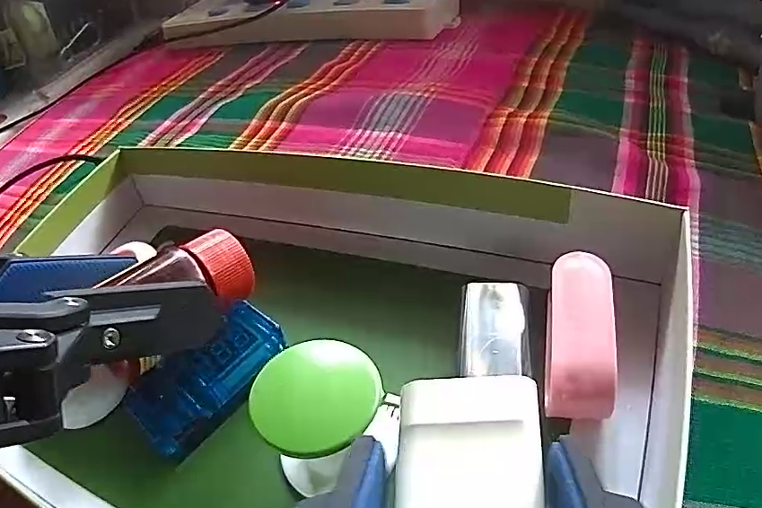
Prompt: Suppose the white charger plug stays put and the blue digital module gets nudged away from it. Seen from the camera, does the blue digital module slide right or left?
Response: Left

Prompt: Suppose the image is cut down the middle and the two halves trade places. Would the blue digital module then sit in the right-hand half?
Response: Yes

